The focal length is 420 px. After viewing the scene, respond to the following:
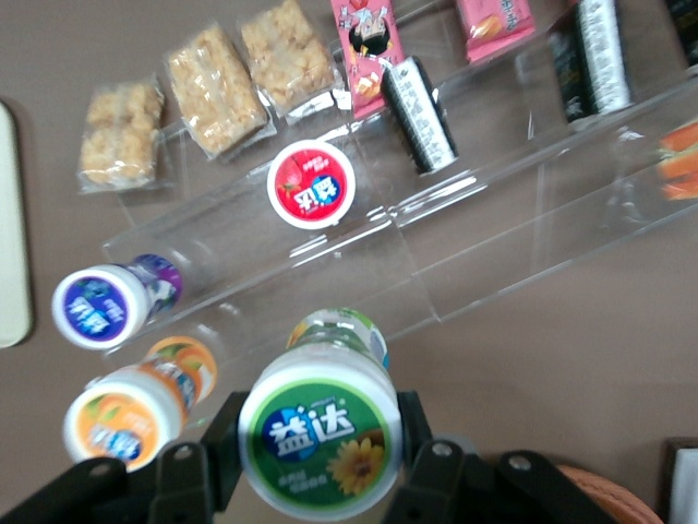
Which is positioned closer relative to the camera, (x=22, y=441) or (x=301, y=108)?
(x=301, y=108)

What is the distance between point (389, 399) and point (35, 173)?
1.569 ft

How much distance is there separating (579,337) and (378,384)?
39.3 cm

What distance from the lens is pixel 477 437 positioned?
46.4cm

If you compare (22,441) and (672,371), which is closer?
(672,371)

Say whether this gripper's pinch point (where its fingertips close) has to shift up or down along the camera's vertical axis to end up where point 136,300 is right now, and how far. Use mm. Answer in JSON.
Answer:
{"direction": "up", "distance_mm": 28}

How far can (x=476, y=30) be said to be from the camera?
341 mm

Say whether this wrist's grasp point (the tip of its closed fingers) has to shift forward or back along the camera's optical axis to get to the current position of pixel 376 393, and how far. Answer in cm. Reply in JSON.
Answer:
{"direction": "back", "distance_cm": 2.8}

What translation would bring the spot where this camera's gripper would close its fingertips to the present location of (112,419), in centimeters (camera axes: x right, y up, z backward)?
(-11.6, -2.9, -6.3)

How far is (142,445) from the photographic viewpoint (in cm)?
22.0

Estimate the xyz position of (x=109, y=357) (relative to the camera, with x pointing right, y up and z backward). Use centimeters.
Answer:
(-27.0, -10.5, -46.0)

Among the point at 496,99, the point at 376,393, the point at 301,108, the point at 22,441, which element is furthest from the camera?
the point at 22,441

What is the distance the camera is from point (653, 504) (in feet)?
1.535

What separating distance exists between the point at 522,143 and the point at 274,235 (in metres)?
0.266

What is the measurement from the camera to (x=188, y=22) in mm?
408

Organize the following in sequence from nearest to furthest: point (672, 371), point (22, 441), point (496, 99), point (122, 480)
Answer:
point (122, 480) < point (496, 99) < point (672, 371) < point (22, 441)

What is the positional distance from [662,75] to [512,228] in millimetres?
198

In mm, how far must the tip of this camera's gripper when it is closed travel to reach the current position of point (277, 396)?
33

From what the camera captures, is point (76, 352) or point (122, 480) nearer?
point (122, 480)

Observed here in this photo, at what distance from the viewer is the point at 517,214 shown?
427mm

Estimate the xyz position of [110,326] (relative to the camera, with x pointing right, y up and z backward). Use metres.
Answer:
(-0.161, -0.042, -0.276)

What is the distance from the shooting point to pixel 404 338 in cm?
45.2

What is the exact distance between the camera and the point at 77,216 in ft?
1.440

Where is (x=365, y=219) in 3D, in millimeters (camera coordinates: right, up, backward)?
(12, 44, -429)

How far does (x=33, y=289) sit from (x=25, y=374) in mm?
99

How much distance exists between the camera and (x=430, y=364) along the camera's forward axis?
0.454 m

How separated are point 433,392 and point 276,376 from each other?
36.3cm
